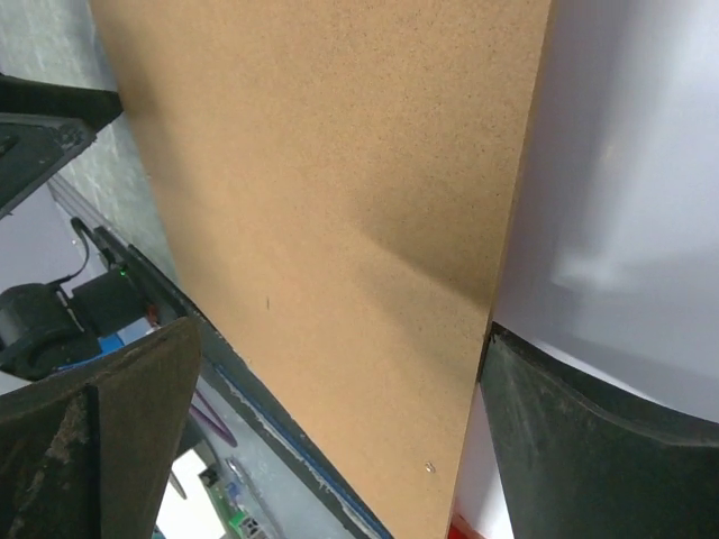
Q1. If I drew a straight line from the surface at (378, 396) to the surface at (166, 166), how long would it be? [inches]
A1. 8.0 inches

Q2. Farther one, the surface at (8, 426) or the surface at (166, 166)?
A2. the surface at (166, 166)

Q3. What's the distance to the surface at (700, 313) from the camera position? [inches]
A3. 4.6 inches

Q4. Tell me how far into the scene the surface at (339, 499) sits, measured from the camera. [inches]
A4. 15.2 inches

Q5. Length of the straight line joining the surface at (8, 426) and the surface at (700, 313)? [inches]
A5. 5.6 inches

Q6. Estimate the real-world distance between the surface at (339, 499) and the surface at (356, 284). [inches]
A6. 10.3 inches

Q7. The surface at (356, 284) is how far from the camera? [inches]
A7. 7.5 inches

